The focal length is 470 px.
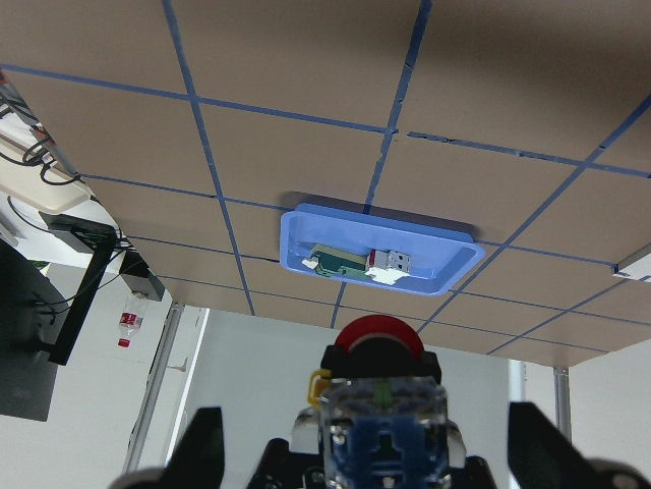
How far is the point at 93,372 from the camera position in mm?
1864

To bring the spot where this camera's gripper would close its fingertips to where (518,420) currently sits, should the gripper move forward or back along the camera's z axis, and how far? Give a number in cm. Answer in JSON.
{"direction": "back", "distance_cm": 2.1}

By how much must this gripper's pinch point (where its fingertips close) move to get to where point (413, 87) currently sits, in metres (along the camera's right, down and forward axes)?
(0.074, -0.220, 0.329)

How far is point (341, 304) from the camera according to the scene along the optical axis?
118.8 cm

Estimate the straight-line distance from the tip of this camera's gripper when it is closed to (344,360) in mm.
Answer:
26

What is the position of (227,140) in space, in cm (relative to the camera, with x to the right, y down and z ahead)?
(-13.8, -13.3, 62.1)

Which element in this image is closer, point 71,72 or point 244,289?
point 71,72

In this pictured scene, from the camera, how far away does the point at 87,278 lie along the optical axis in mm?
1113

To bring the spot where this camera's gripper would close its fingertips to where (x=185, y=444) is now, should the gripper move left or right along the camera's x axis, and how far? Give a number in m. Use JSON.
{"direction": "left", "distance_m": 0.048}

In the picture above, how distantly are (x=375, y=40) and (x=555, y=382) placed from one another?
4.656 ft

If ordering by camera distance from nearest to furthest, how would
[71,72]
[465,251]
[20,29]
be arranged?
[20,29] < [71,72] < [465,251]

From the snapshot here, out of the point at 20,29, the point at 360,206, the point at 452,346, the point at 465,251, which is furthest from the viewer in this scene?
the point at 452,346

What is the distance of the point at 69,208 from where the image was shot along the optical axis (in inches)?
39.38

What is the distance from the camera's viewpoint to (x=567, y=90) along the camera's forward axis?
0.462 meters

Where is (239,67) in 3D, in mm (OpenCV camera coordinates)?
(-98, -184, 500)

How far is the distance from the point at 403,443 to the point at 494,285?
2.748 ft

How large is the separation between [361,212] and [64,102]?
1.425 feet

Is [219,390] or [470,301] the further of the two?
[219,390]

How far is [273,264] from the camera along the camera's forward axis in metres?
1.006

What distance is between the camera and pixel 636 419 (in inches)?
63.23

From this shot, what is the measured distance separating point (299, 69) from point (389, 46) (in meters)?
0.099

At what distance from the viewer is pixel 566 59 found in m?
0.431

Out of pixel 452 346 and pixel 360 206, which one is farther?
pixel 452 346

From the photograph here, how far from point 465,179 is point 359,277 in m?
0.354

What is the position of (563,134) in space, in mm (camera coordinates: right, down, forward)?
(256, -117, 520)

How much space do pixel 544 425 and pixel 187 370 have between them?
1856 mm

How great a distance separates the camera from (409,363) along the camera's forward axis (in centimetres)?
17.2
